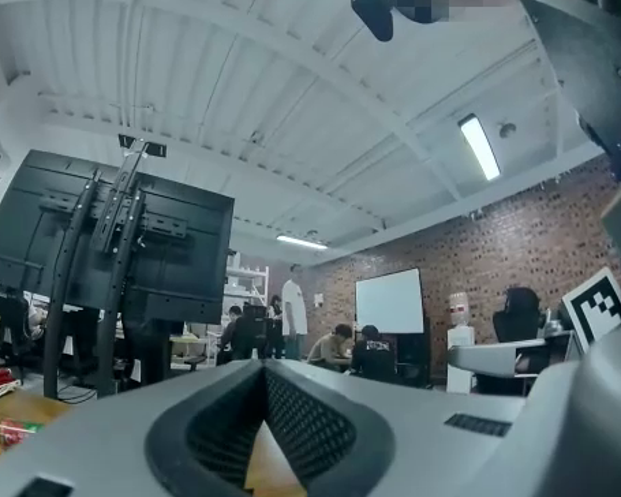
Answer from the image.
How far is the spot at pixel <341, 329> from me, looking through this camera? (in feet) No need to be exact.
10 feet
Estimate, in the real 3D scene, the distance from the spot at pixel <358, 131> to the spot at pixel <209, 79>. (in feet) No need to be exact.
5 feet
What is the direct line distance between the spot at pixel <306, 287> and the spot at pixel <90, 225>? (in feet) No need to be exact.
18 feet
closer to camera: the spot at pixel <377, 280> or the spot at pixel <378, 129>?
The spot at pixel <378, 129>
